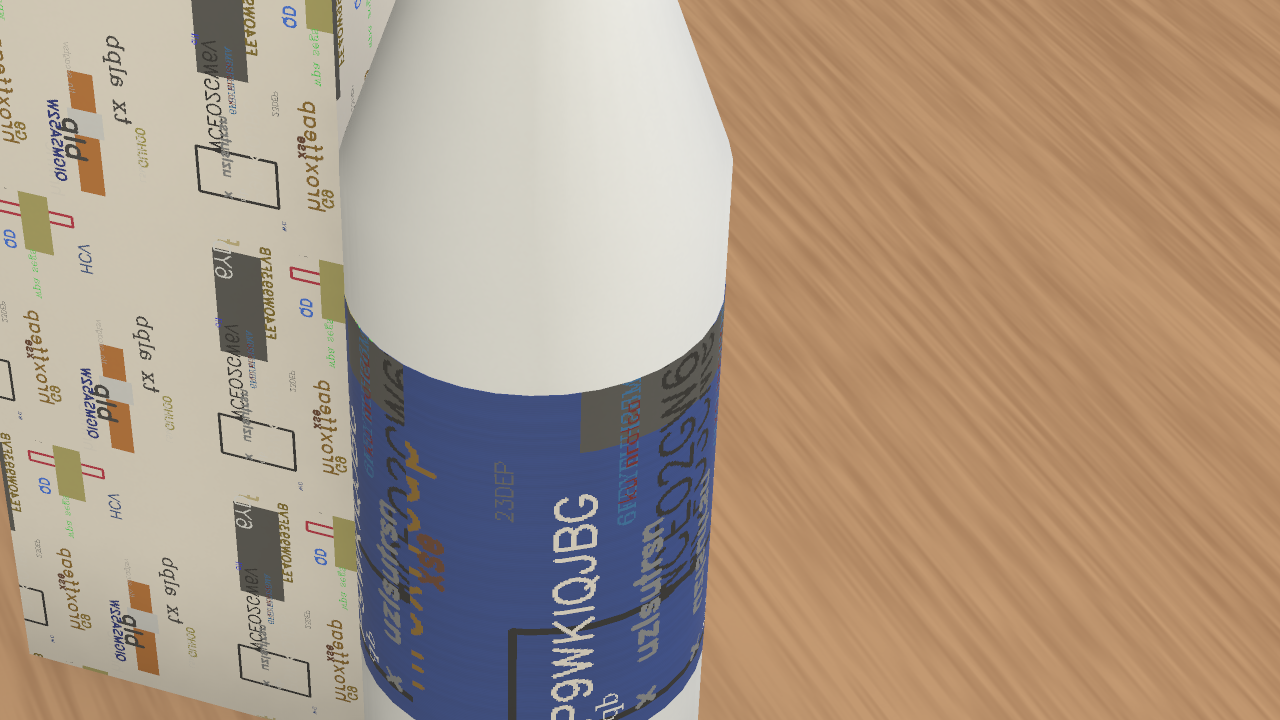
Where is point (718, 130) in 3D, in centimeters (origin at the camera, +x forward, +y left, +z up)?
(39.2, -1.2, 3.4)

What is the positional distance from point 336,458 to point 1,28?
9.1 cm

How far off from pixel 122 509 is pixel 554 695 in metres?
0.10

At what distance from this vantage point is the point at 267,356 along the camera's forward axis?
43.7cm

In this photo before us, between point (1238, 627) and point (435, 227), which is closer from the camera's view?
point (435, 227)

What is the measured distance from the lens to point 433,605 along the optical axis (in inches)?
16.49

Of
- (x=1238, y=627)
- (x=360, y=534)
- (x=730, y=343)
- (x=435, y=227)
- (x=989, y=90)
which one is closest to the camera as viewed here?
(x=435, y=227)

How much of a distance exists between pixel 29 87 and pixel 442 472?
0.306 ft

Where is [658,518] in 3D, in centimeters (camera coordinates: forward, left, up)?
(41.3, -0.3, -2.5)

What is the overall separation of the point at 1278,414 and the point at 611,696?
21.1cm

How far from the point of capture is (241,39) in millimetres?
400

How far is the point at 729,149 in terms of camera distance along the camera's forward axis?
397 millimetres

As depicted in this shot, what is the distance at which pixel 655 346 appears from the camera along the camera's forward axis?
390 mm

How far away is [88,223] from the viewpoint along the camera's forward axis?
1.420 feet

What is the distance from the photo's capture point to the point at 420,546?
41.3cm

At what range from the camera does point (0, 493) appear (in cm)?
54.2

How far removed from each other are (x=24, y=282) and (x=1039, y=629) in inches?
8.24

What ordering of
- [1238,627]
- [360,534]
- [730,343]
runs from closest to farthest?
[360,534]
[1238,627]
[730,343]

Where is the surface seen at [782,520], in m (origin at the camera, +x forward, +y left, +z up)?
(0.543, -0.030, -0.033)

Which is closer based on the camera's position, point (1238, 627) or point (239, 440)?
point (239, 440)

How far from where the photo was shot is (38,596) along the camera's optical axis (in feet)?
1.62

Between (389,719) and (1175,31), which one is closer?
(389,719)

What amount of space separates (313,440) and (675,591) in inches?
2.69
